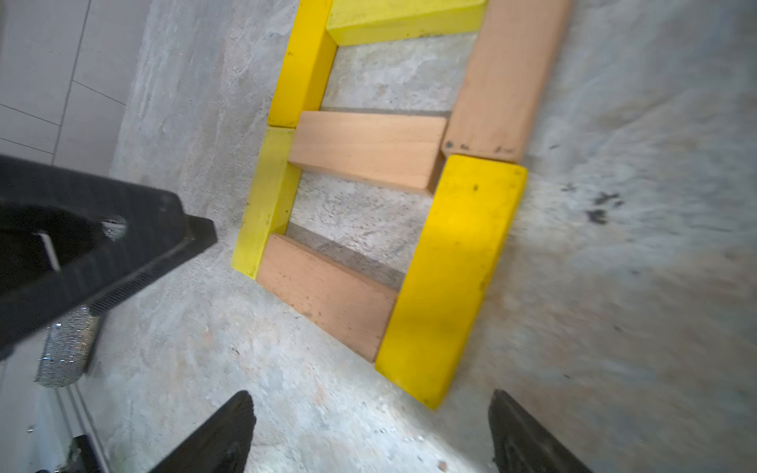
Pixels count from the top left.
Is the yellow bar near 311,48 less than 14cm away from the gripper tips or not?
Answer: no
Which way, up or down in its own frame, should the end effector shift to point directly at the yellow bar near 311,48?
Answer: Go up.
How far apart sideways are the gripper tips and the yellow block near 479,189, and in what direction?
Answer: Best guess: 42mm to the right.
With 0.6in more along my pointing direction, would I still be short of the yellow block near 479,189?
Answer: yes
